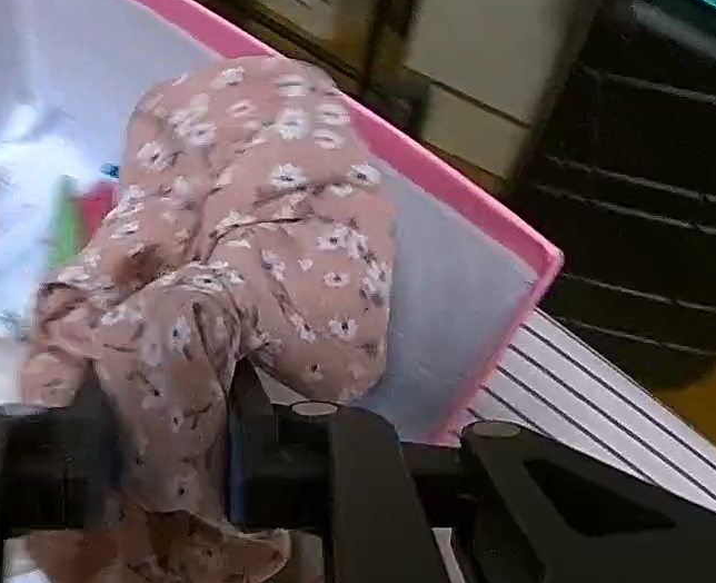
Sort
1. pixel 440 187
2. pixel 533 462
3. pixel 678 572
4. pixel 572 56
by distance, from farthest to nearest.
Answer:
pixel 572 56 > pixel 440 187 > pixel 533 462 > pixel 678 572

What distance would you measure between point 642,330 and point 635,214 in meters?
0.18

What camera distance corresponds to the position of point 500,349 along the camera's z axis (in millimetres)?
180

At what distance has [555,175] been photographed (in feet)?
2.80

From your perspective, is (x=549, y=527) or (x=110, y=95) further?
(x=110, y=95)

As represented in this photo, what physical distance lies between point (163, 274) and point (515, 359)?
0.653ft

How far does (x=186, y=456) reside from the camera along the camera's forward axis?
0.377 feet

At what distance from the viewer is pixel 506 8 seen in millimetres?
998

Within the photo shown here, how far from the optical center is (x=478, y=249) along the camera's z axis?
0.21m

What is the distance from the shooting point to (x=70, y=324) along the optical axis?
0.408ft

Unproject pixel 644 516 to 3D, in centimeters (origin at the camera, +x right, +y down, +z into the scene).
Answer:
(3.0, 2.3, 8.0)

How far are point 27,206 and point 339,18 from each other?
1.08 m

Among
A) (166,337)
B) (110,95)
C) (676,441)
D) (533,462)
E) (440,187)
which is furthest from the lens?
(676,441)

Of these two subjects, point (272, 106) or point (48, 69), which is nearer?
point (272, 106)

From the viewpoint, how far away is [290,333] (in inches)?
5.08

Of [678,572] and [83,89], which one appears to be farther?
[83,89]

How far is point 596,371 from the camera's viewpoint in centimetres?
31.3

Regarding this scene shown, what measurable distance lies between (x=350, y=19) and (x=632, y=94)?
26.63 inches

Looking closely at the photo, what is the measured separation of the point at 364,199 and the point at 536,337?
18.6cm

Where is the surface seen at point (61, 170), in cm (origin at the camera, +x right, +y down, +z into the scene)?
(-11.3, -4.6, 30.2)

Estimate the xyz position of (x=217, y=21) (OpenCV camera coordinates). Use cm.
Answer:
(-3.7, -7.3, 21.3)

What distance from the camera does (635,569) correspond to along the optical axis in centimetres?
6.6

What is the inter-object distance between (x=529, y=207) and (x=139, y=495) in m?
0.83
